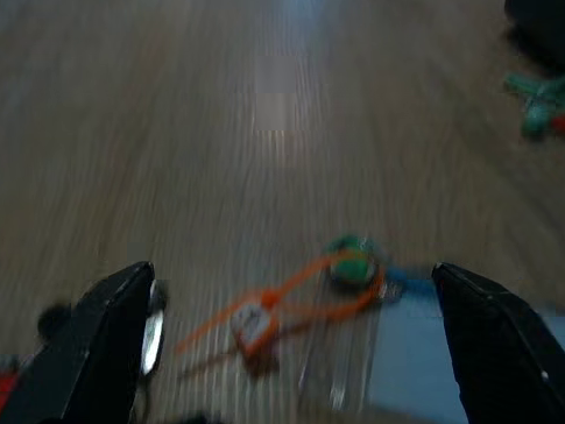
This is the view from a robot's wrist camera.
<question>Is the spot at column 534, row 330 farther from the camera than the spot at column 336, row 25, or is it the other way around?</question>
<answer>The spot at column 336, row 25 is deeper.</answer>
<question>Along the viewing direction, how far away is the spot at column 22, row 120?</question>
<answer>I'd estimate 27.0 cm.</answer>
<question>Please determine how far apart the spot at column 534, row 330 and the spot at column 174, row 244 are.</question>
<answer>15.5 cm or so.</answer>
